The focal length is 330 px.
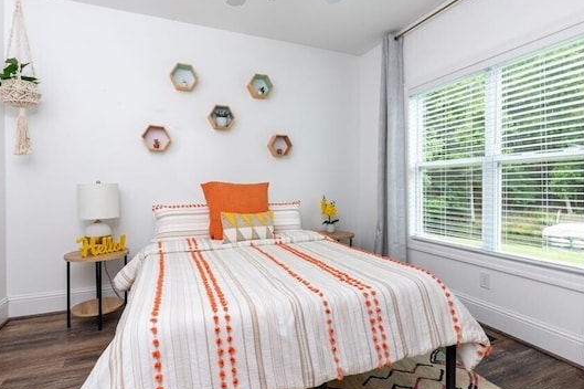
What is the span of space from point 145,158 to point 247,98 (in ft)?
3.78

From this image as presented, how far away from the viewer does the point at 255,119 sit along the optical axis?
3.40m

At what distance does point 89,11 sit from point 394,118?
2.86m

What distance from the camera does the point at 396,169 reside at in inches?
126

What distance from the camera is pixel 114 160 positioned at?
2.89 meters

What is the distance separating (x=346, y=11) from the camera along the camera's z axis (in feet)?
9.53

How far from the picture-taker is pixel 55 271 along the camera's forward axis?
274 centimetres

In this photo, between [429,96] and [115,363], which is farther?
[429,96]

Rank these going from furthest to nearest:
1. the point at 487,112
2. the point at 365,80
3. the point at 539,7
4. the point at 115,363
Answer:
1. the point at 365,80
2. the point at 487,112
3. the point at 539,7
4. the point at 115,363

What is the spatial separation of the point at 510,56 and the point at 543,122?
0.53 m

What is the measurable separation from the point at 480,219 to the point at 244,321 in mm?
2163

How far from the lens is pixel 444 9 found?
2.74 m

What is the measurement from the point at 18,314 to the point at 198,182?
175 cm

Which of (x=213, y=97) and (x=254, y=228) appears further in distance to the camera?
(x=213, y=97)

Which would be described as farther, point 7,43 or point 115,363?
point 7,43

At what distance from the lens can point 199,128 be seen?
10.4 feet

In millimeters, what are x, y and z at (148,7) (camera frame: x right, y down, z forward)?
(-1233, -1609, 2854)

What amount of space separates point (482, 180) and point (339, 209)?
5.19 feet

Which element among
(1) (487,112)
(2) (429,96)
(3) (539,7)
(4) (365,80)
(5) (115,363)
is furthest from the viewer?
(4) (365,80)

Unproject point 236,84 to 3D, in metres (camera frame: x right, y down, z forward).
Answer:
(-0.55, -1.10, 3.32)

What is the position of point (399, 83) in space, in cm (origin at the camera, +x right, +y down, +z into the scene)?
(105, -109, 323)

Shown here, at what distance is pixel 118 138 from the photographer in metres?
2.91

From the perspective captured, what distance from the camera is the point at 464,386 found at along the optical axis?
1723 millimetres
